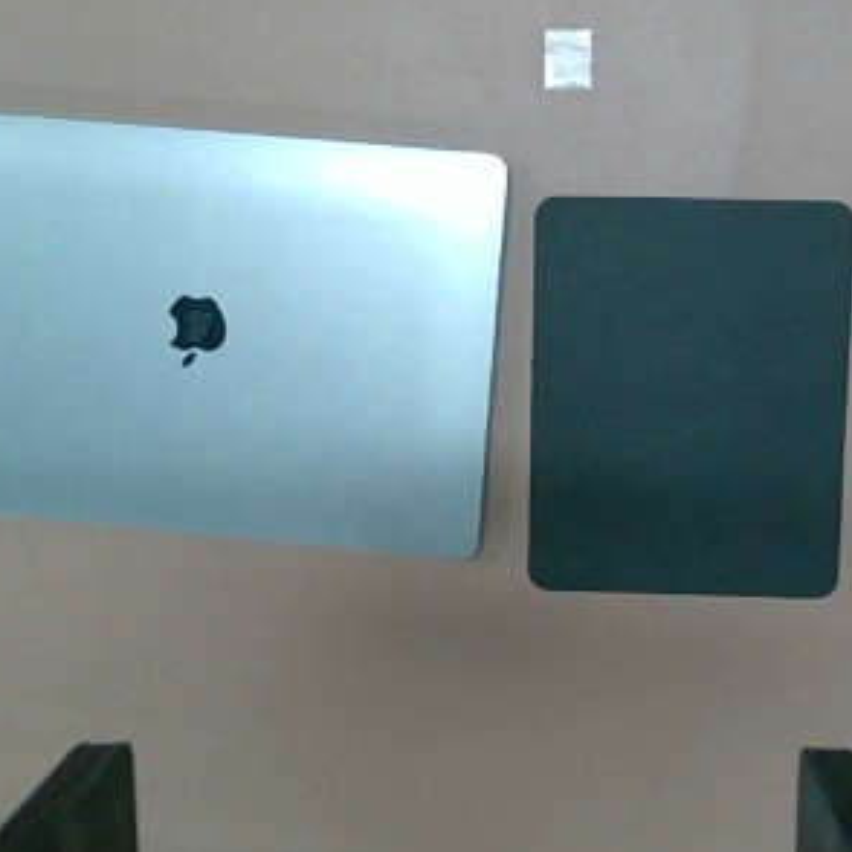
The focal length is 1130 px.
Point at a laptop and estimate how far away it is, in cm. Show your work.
Position in the image: (192, 328)
Opposite edges: (187, 530), (219, 132)
Apparent span = sqrt((219 - 187)**2 + (530 - 132)**2) = 399 px
Actual span ~ 21.1 cm
Distance from the camera = focal length * actual span / apparent span = 1130 * 21.1 / 399 = 59.8 cm
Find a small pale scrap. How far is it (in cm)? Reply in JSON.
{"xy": [566, 44], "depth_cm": 56.9}
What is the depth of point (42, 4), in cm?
58.0
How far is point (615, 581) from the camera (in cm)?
59.6
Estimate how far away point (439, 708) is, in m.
0.607
